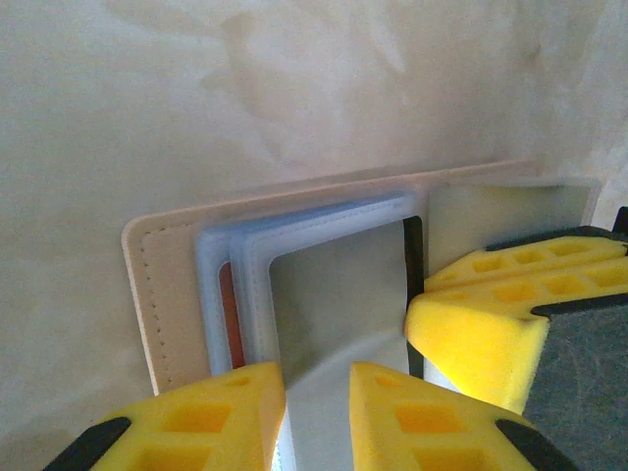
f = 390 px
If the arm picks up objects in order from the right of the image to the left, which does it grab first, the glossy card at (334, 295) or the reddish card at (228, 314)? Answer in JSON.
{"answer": "the glossy card"}

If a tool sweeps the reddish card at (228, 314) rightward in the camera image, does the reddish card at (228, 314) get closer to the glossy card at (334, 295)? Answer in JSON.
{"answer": "yes"}

